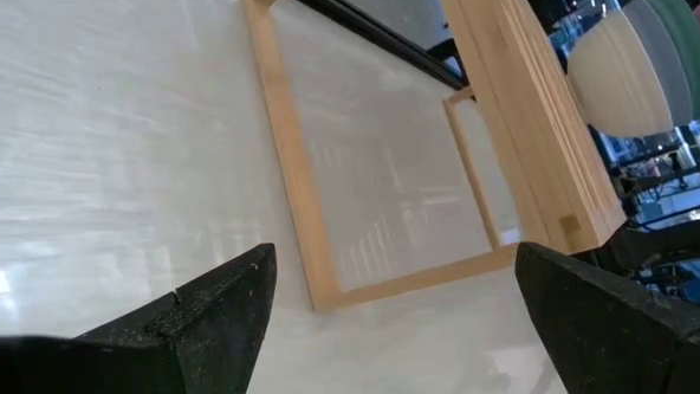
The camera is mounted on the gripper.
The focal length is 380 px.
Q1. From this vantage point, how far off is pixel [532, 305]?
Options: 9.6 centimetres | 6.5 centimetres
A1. 9.6 centimetres

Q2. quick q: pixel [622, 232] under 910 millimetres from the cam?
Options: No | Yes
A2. Yes

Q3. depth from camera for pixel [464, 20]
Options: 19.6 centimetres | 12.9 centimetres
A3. 19.6 centimetres

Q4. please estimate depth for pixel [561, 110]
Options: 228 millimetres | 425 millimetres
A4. 228 millimetres

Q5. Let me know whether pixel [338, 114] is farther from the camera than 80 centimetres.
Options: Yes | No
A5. No

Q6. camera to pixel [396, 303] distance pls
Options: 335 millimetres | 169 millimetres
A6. 335 millimetres

